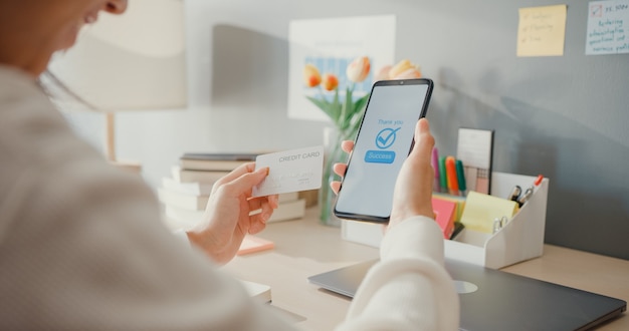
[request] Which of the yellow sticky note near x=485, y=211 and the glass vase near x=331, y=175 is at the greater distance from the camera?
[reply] glass vase
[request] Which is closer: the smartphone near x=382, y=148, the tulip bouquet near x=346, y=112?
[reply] smartphone
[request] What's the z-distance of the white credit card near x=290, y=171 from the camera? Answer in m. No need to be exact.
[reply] 1.2
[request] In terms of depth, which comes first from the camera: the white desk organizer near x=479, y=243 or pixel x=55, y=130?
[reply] pixel x=55, y=130
